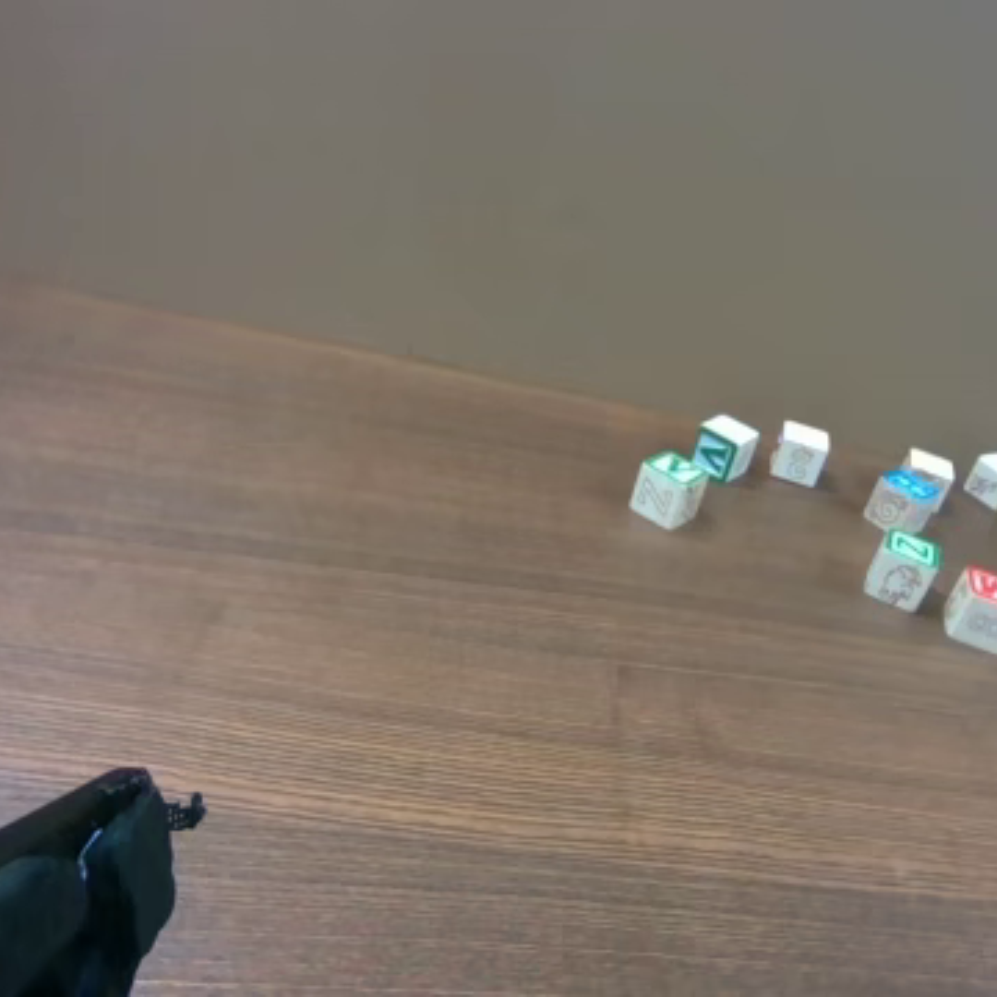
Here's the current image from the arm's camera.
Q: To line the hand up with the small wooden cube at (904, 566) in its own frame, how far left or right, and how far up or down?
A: right 15.9 cm, down 17.3 cm
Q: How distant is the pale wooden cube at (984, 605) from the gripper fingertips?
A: 42.1 cm
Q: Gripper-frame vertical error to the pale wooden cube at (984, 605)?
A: down 18.2 cm
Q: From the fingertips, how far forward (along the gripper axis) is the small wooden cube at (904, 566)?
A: 34.9 cm
